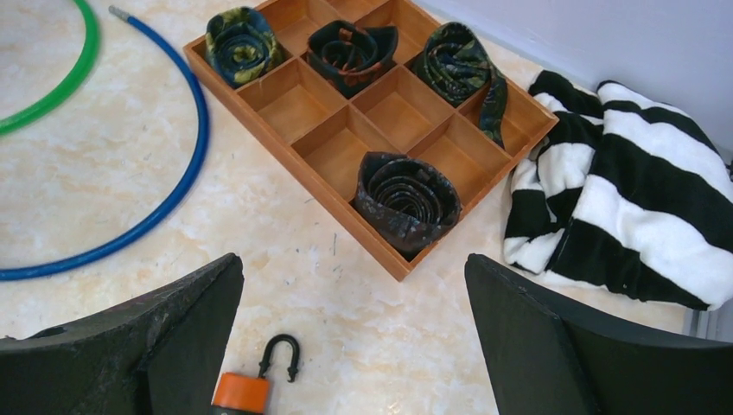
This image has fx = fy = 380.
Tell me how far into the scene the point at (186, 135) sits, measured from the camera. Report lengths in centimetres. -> The point at (186, 135) sits about 42.1 centimetres away.
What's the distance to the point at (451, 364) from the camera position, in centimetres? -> Close to 36.2 centimetres.
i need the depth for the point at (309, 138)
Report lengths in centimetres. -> 39.8 centimetres or so.
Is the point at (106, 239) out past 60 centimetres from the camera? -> Nope
